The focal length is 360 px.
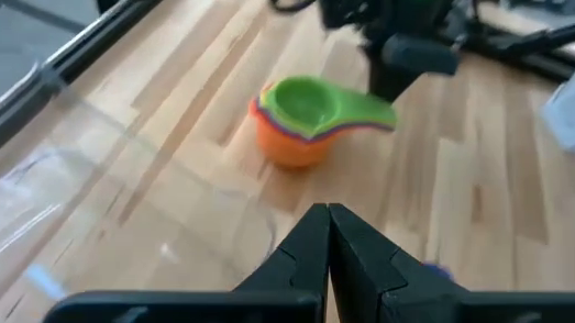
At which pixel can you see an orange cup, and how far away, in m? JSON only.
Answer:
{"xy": [290, 146], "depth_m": 0.331}

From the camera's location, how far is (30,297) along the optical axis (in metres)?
0.267

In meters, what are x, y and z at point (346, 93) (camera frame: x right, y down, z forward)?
(0.059, -0.068, 0.354)

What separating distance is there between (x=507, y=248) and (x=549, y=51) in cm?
37.6

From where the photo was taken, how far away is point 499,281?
1.101 feet

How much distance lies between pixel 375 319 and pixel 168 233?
0.278 m

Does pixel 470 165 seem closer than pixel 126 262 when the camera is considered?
No

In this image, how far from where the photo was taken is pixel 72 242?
0.294 metres

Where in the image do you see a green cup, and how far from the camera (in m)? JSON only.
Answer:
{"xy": [307, 101], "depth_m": 0.356}

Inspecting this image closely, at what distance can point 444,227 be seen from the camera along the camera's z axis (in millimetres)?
360

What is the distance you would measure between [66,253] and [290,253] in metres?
0.285

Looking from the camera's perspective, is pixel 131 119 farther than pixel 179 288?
Yes

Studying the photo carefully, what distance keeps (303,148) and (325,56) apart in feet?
0.684

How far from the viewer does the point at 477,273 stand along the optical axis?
0.337 m

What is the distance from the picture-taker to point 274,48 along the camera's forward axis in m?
0.476

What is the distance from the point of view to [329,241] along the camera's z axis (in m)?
0.081

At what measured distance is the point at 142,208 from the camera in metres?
0.320

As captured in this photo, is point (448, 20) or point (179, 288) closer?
point (179, 288)

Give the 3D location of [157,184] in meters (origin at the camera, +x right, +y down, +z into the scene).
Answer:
(-0.121, 0.021, 0.336)
